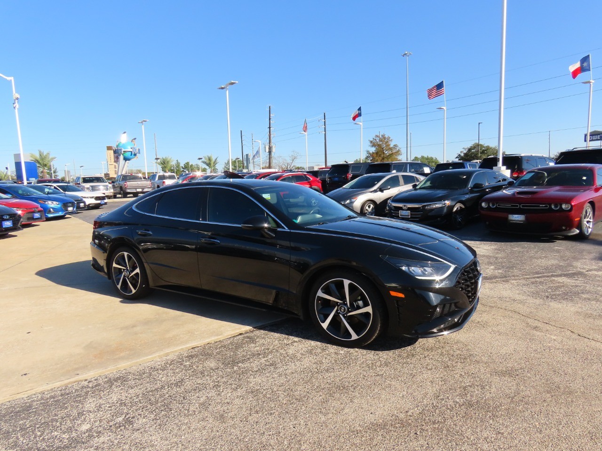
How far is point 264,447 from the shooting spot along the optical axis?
243cm

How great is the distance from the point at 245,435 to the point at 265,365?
35.3 inches

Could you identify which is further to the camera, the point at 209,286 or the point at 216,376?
the point at 209,286

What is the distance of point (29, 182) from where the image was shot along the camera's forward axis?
37.7 metres

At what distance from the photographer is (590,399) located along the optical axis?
2.80m

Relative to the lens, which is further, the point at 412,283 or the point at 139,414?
the point at 412,283

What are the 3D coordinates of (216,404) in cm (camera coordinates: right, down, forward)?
(-59, 126, 290)

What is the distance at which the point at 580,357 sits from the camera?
3391mm

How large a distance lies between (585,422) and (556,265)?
14.8 feet

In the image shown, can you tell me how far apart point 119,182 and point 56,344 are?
3049 centimetres

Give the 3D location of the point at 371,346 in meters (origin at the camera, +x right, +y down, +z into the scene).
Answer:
(0.63, 1.08, 3.70)

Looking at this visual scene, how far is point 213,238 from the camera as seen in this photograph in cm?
441

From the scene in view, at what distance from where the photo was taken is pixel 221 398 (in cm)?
297

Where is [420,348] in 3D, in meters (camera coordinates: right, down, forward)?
(1.05, 1.09, 3.66)

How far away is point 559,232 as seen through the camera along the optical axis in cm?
803

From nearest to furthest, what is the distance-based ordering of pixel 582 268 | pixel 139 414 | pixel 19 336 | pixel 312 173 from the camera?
pixel 139 414
pixel 19 336
pixel 582 268
pixel 312 173

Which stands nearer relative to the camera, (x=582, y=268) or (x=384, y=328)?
(x=384, y=328)

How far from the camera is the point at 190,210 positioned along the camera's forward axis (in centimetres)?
480

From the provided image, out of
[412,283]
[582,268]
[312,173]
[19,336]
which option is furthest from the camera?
[312,173]

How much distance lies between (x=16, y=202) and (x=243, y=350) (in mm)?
12668

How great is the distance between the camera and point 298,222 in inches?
163

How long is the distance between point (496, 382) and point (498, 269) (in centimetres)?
366

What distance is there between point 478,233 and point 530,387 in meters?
6.97
